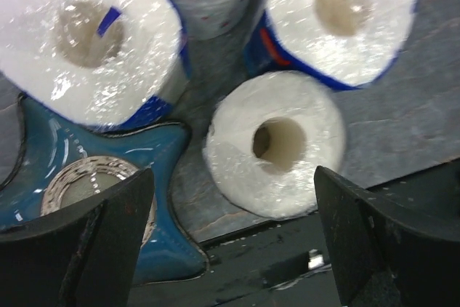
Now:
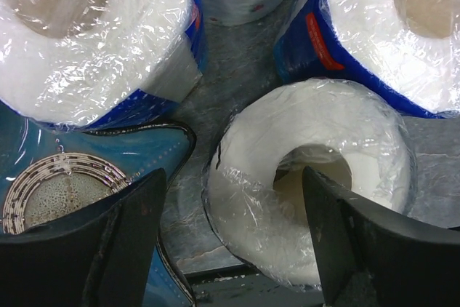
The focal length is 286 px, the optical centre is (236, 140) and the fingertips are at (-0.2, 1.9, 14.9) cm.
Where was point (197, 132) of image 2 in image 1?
[191, 126]
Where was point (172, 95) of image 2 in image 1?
[171, 99]
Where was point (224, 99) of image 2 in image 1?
[208, 98]
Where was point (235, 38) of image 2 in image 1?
[210, 49]
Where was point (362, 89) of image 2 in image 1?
[303, 76]
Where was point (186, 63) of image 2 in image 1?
[180, 74]
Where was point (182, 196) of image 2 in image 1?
[185, 181]
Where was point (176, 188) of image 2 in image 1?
[179, 175]
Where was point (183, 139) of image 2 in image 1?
[181, 133]
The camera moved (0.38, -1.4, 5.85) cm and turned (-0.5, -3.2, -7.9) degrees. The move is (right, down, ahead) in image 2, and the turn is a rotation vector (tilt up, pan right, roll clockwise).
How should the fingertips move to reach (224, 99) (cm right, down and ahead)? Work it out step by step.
In image 1: (208, 98)
Lens distortion: small
With the camera's turn undone = (208, 98) rotated by (0.5, 3.2, 7.9) degrees = (230, 93)
Shift in x = 230 - 224 = 6 px, too small to triangulate
Estimated depth ~ 23.3 cm
Right of the camera = (x - centre x) * depth / focal length = (224 - 236) * 23.3 / 286 = -1.0 cm
Down from the camera = (y - centre y) * depth / focal length = (99 - 140) * 23.3 / 286 = -3.3 cm
From the fingertips = (right, down, depth) - fingertips = (-1.0, -3.3, 23.3) - (-0.2, 1.9, 14.9) = (-0.8, -5.2, 8.4) cm
Would closing now pinch that exact spot? no
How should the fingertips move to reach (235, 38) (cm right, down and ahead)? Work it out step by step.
In image 1: (210, 49)
Lens distortion: small
With the camera's turn undone = (210, 49) rotated by (0.5, 3.2, 7.9) degrees = (239, 45)
Shift in y = 45 - 38 = 7 px, too small to triangulate
Estimated depth ~ 23.1 cm
Right of the camera = (x - centre x) * depth / focal length = (235 - 236) * 23.1 / 286 = -0.1 cm
Down from the camera = (y - centre y) * depth / focal length = (38 - 140) * 23.1 / 286 = -8.2 cm
From the fingertips = (right, down, depth) - fingertips = (-0.1, -8.2, 23.1) - (-0.2, 1.9, 14.9) = (0.1, -10.1, 8.2) cm
Would closing now pinch that exact spot? no
